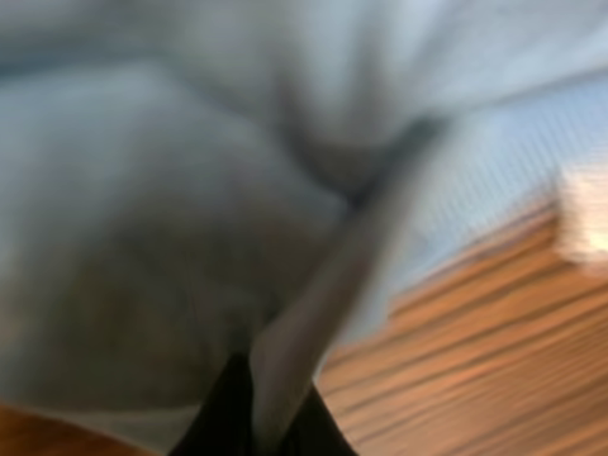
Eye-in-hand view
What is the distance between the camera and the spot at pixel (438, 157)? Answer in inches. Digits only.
4.2

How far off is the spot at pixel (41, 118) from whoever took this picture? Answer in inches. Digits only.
3.5

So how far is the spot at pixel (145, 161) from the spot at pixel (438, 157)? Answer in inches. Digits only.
2.8

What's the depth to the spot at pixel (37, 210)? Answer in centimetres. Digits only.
9.1

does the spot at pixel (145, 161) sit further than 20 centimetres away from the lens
Nope

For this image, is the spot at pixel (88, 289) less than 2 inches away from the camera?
Nope

